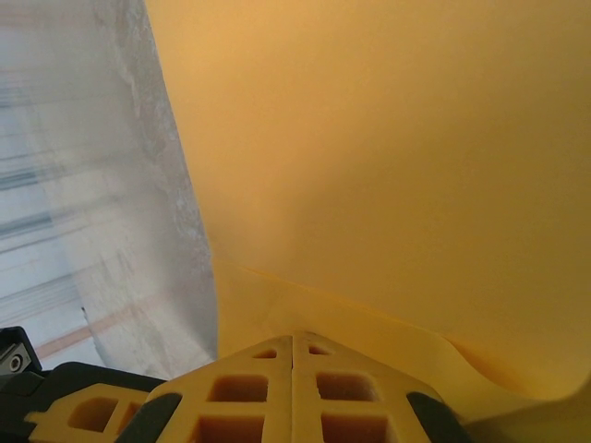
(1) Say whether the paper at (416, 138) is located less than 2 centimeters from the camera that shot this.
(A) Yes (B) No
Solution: (B) No
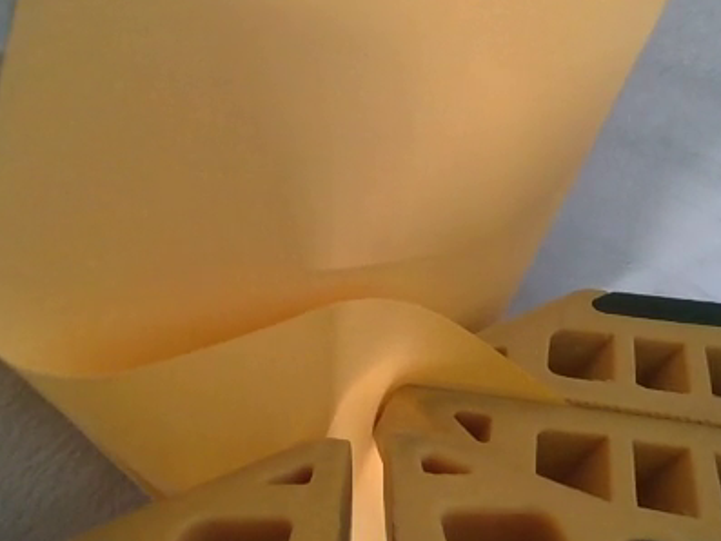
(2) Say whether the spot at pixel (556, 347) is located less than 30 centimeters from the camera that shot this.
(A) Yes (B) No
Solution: (A) Yes
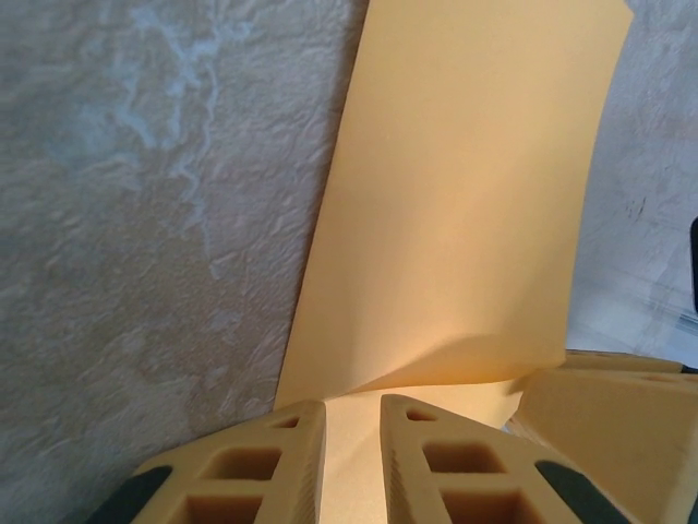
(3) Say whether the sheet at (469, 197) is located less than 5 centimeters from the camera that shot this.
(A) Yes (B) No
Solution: (B) No
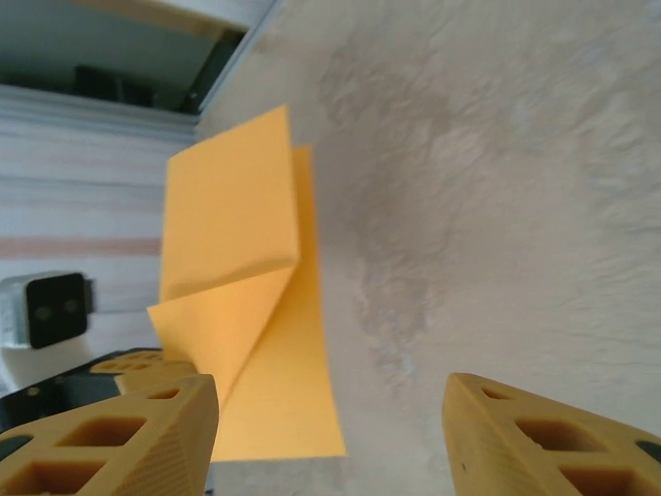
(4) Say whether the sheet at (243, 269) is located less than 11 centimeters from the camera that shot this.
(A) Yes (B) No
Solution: (B) No
